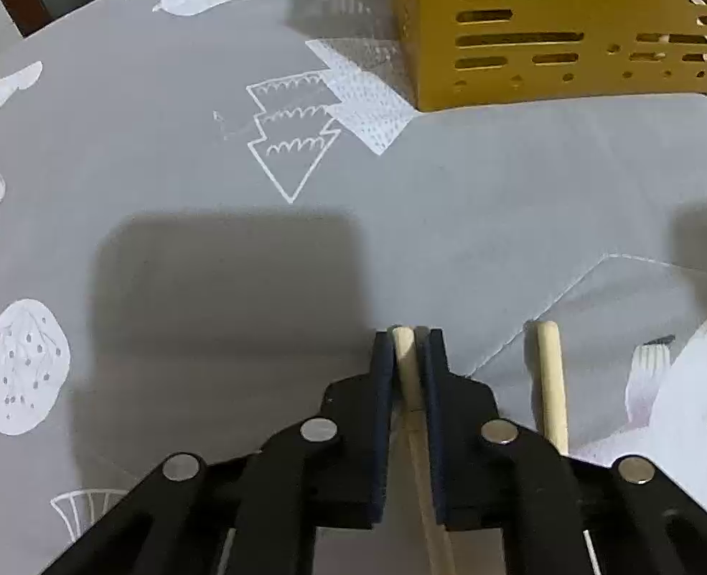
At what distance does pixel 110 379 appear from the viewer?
13.5 centimetres

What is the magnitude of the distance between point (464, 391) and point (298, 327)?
57mm

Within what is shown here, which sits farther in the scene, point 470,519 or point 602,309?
point 602,309

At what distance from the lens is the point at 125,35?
21.4 centimetres

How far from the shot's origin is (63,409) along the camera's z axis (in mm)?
132

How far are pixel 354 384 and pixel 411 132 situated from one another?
97mm

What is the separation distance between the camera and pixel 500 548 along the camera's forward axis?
99 millimetres

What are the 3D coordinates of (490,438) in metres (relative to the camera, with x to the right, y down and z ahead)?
(0.025, 0.029, 0.078)

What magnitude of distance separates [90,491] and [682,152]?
9.92 inches

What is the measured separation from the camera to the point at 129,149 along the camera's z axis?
173 millimetres

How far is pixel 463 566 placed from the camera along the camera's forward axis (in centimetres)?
9.9

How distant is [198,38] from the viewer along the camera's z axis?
197mm

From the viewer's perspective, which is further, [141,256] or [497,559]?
[141,256]

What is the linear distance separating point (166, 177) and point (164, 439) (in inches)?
3.91

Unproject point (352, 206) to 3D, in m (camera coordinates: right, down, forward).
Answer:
(0.000, -0.027, 0.145)

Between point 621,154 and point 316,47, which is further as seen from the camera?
point 316,47

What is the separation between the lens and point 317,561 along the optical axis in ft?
0.35

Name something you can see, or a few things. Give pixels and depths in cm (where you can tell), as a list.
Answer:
- tablecloth (179,154): 16.7 cm
- chopstick (426,470)
